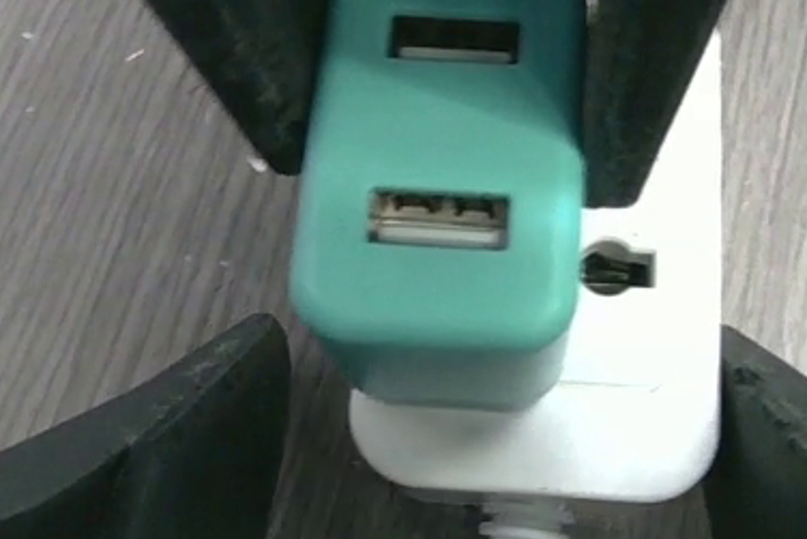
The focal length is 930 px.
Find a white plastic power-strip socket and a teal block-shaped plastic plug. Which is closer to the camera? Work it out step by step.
White plastic power-strip socket: pixel (642, 428), depth ≈ 11.8 cm
Teal block-shaped plastic plug: pixel (443, 202), depth ≈ 8.3 cm
Compare the depths: 8.3 < 11.8
Closer: teal block-shaped plastic plug
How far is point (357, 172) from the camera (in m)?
0.082
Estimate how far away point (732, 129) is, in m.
0.166
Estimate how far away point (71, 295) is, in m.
0.157
